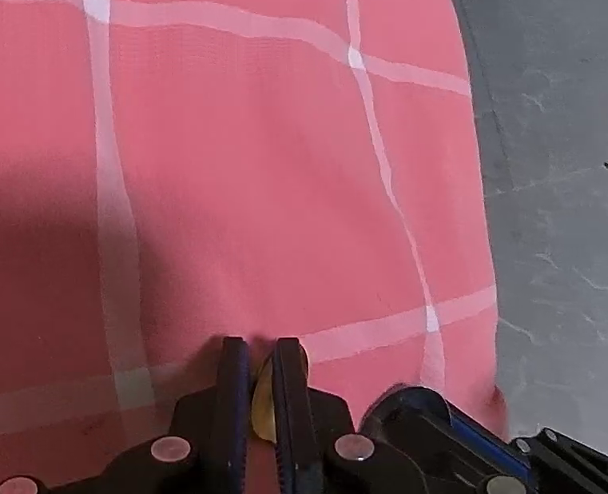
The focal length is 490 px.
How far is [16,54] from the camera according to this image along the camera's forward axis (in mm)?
94

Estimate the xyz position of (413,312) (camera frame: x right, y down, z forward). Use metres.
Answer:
(0.038, 0.022, 0.165)

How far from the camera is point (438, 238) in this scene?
193mm

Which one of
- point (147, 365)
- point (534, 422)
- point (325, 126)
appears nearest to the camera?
point (147, 365)

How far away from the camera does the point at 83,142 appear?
10.4cm

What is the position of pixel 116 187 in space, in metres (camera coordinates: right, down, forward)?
(-0.044, -0.014, 0.109)

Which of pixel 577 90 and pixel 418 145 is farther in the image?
pixel 577 90

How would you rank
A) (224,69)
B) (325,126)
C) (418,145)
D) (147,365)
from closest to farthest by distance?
(147,365), (224,69), (325,126), (418,145)

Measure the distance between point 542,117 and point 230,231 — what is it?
1.899ft

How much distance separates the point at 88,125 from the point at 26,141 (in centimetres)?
1.6

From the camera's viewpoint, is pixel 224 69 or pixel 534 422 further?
pixel 534 422

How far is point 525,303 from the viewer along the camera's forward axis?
617 millimetres

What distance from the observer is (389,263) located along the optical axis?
0.540 feet

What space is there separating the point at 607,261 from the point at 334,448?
1.901 ft

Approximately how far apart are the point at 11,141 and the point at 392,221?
0.12 metres

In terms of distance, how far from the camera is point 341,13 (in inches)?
6.91

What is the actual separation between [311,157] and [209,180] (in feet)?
0.13

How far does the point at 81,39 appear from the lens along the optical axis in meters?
0.11

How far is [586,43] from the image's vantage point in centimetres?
50.9

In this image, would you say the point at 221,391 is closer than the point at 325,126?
Yes

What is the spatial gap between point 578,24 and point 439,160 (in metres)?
0.49

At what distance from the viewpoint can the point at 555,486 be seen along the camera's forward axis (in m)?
0.15

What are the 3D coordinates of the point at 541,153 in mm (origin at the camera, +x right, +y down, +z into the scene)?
(313, -119, 582)
